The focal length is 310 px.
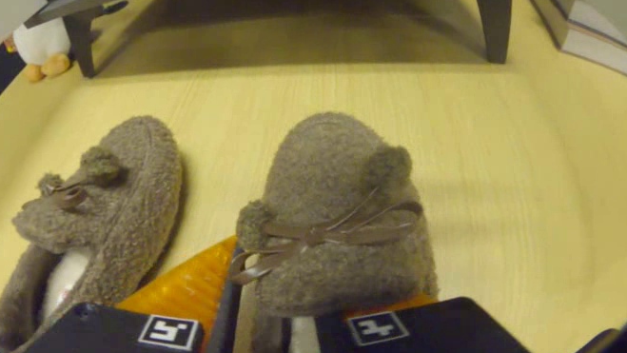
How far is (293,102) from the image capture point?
239 millimetres

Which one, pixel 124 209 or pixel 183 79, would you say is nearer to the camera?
pixel 124 209

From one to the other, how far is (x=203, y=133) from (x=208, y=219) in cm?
8.2

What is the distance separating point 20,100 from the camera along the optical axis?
0.282 meters

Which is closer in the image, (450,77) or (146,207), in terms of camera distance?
(146,207)

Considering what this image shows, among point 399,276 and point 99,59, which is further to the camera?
point 99,59

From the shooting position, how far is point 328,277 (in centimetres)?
9.5

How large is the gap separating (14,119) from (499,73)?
1.959 feet

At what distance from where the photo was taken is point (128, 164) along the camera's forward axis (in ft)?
0.493

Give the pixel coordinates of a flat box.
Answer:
(582, 32)

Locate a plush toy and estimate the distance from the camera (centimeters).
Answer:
(40, 48), 26.7 centimeters

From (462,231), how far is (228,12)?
37.6cm

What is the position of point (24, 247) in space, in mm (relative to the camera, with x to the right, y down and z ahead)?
(-244, 93, 170)

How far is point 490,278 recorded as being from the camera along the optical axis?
0.158 metres

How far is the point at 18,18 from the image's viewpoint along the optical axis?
5.61 inches

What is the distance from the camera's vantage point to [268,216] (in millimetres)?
116

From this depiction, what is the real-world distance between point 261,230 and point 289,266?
0.020 m

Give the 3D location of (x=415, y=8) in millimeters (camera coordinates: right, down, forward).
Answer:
(135, -222, 305)

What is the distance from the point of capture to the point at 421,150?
0.683 ft
